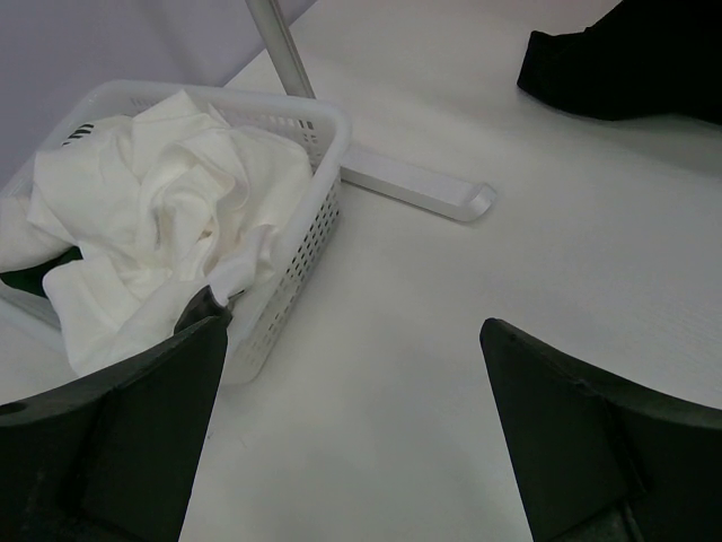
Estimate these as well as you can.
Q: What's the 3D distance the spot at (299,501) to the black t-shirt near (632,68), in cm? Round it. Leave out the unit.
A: 44
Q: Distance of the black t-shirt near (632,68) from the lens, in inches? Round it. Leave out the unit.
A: 15
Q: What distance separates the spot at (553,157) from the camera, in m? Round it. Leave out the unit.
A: 0.40
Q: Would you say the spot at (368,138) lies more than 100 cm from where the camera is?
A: no
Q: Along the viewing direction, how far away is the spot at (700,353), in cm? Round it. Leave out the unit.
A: 29
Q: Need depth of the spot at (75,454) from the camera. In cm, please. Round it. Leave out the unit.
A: 7
